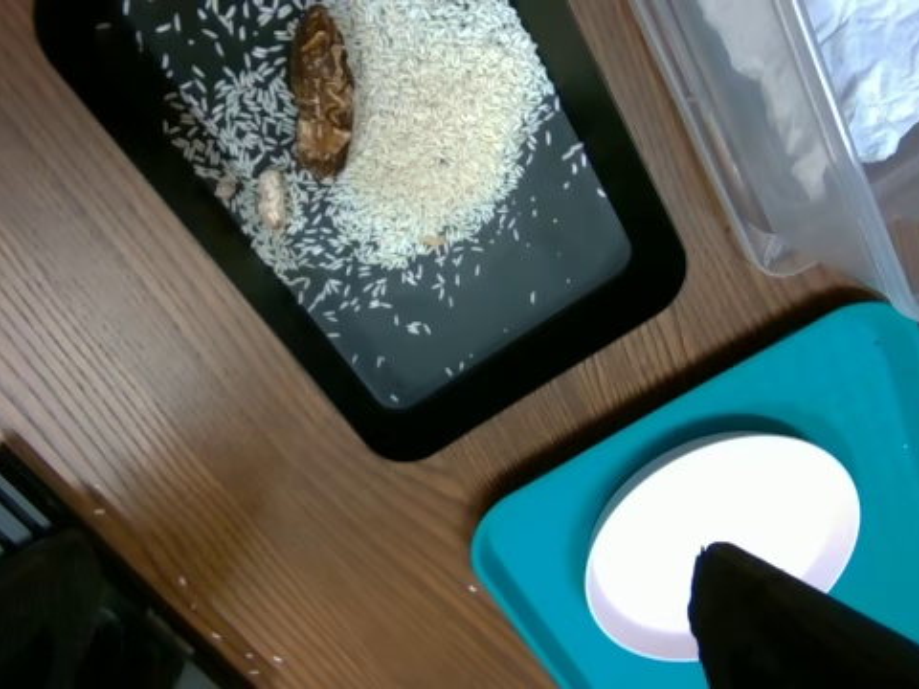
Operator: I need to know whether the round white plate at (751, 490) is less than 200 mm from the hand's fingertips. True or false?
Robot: false
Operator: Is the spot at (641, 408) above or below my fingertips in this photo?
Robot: above
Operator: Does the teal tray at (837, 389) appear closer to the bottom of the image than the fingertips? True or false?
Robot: false
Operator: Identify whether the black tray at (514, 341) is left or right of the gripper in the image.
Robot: right
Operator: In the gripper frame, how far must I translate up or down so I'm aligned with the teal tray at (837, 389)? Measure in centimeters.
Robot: down 12.3 cm
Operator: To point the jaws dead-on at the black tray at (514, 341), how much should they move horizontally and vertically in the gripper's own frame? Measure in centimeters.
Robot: right 6.5 cm, down 7.9 cm
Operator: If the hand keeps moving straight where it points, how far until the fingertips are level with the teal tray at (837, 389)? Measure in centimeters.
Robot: 26.6 cm
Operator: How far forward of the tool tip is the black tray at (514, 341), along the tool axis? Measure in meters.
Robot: 0.244 m
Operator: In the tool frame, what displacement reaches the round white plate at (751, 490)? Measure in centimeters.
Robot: right 22.9 cm, down 18.8 cm, forward 24.8 cm
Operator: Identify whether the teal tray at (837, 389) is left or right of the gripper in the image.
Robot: right
